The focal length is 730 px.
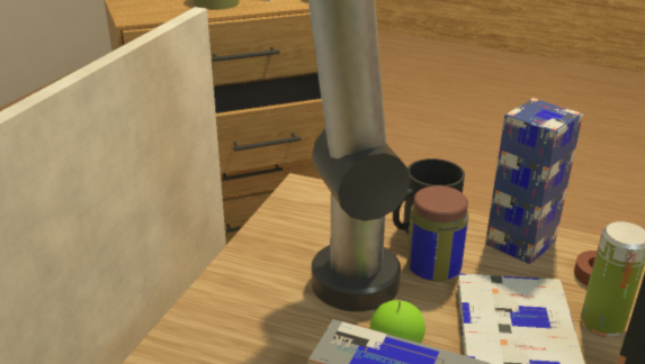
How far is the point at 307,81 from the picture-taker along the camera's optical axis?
200.6 centimetres

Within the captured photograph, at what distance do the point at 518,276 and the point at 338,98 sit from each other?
1.206 ft

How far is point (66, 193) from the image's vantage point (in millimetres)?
878

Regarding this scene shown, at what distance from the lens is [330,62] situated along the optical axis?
74.0cm

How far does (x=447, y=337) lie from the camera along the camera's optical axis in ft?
2.755

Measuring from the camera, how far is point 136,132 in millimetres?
991

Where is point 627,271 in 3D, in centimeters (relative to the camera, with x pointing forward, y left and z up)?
(78.6, -33.6, -9.8)

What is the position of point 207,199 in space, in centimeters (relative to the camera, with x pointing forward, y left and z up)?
(121.9, 19.0, -2.9)

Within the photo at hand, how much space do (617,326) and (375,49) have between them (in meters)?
0.426

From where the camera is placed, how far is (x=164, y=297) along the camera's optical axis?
1.145 m

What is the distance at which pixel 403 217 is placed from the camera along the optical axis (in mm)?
1040

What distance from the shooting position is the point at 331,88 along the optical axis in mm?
756

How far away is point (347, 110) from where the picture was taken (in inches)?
30.06

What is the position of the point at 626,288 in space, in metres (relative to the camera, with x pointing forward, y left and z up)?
(0.798, -0.340, -0.119)
